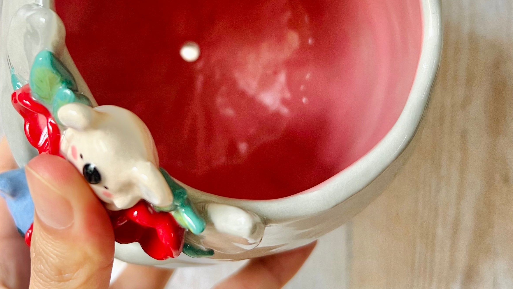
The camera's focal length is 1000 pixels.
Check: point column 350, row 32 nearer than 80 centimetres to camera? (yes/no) yes
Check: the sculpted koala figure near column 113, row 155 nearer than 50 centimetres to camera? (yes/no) yes
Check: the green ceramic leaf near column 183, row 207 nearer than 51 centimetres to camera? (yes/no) yes
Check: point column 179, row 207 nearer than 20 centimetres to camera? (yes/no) no
